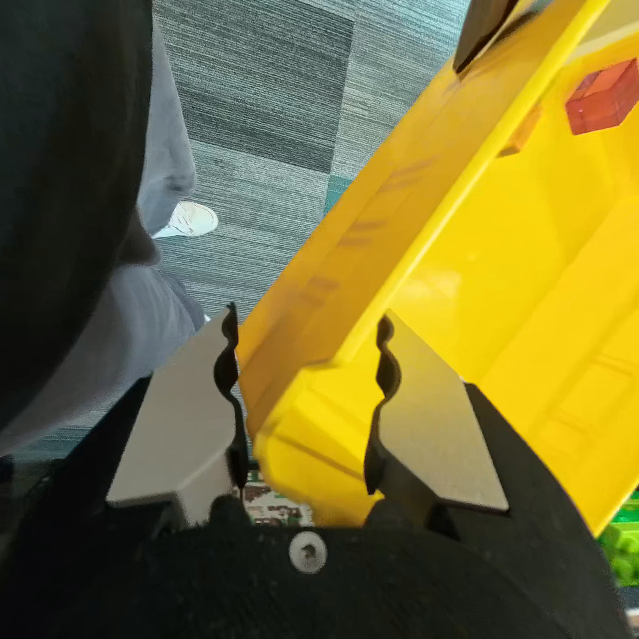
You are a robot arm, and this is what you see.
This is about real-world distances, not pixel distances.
Question: Report the point-to-point distance between the spot at pixel [388, 2] and the spot at pixel [126, 94].
Answer: 1353 millimetres.

Question: Compare the spot at pixel [474, 117] with the spot at pixel [388, 2]: which one is closer to the camera?
Answer: The spot at pixel [474, 117].

Question: In terms of distance from the camera, does the spot at pixel [634, 499] exceed the spot at pixel [126, 94]?
Answer: Yes.

Question: how about the spot at pixel [214, 55], is it farther than 580 millimetres from the camera
Answer: Yes.

Question: Let me know the depth of the spot at pixel [558, 81].
Answer: 200 millimetres.

Question: How far into the scene is the spot at pixel [15, 333], counting from the camera?
Answer: 107 millimetres.

